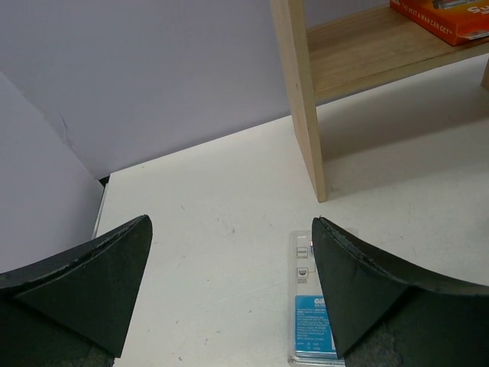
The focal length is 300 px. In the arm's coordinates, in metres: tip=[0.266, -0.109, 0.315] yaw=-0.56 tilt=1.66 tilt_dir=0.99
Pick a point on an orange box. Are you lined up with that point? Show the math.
Orange box: pixel (451, 19)
Where the gripper would land, going straight down: below the picture
Offset right in the picture ≈ 0.239 m
Offset up in the picture ≈ 0.297 m
Picture right, in the arm's axes = (cos(yaw), sin(yaw)) = (cos(-0.56), sin(-0.56)) = (0.847, -0.531)
Picture up, in the arm's axes = (-sin(yaw), cos(yaw)) = (0.531, 0.847)
Move = offset right × picture right + offset up × picture up = 0.239 × (0.847, -0.531) + 0.297 × (0.531, 0.847) = (0.360, 0.125) m
Goal = tip + move = (0.266, -0.109) + (0.360, 0.125) = (0.626, 0.016) m
Length of the move = √(0.360² + 0.125²) = 0.381 m
Lined up (within 0.02 m)? 0.381 ≥ 0.02, so no
